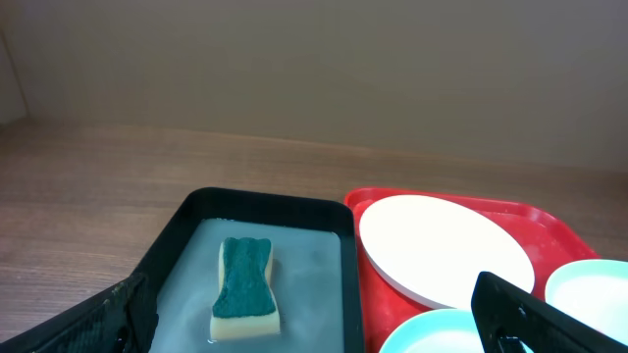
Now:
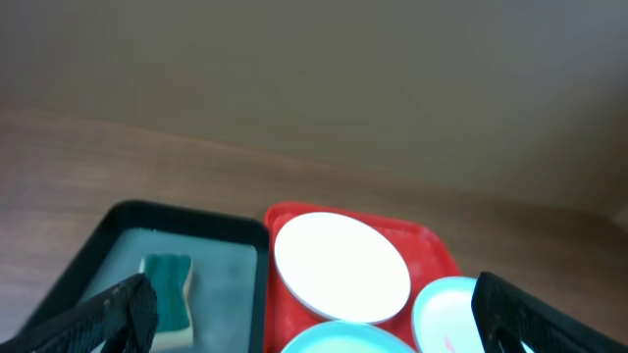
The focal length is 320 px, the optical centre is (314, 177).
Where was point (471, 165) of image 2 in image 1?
[580, 135]
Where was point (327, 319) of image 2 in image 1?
[432, 307]
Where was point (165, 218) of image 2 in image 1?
[241, 204]
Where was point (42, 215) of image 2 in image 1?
[128, 209]
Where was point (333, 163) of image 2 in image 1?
[409, 149]
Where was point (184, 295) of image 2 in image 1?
[267, 279]
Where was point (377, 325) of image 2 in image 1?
hidden
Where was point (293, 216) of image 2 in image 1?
[375, 200]
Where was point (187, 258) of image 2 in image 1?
[267, 241]
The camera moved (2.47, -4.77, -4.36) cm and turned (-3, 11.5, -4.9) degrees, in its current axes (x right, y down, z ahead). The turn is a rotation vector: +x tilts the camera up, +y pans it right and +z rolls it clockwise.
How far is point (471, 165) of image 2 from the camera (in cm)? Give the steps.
Same point in image 1: (580, 135)
Lens distortion: small
With the camera's turn undone = (580, 135) rotated by (3, -11.5, 4.9) degrees = (490, 142)
Parallax in y = 142 - 165 = -23 px
Pixels from centre = 142 - 177 = -35 px
Depth = (focal length × move down - pixels from centre × move ahead) / parallax = (320 × (-4.77) - (-35) × (-4.36)) / (-23) = (-1526.4 - 152.6) / (-23) = -1679 / (-23) = 73.0 cm
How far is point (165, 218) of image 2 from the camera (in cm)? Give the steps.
Same point in image 1: (241, 204)
Lens distortion: small
With the camera's turn undone = (241, 204) rotated by (3, -11.5, 4.9) degrees = (168, 179)
Parallax in y = 179 - 218 = -39 px
Pixels from centre = 179 - 177 = 2 px
Depth = (focal length × move down - pixels from centre × move ahead) / parallax = (320 × (-4.77) - 2 × (-4.36)) / (-39) = (-1526.4 - (-8.72)) / (-39) = -1517.68 / (-39) = 38.9 cm
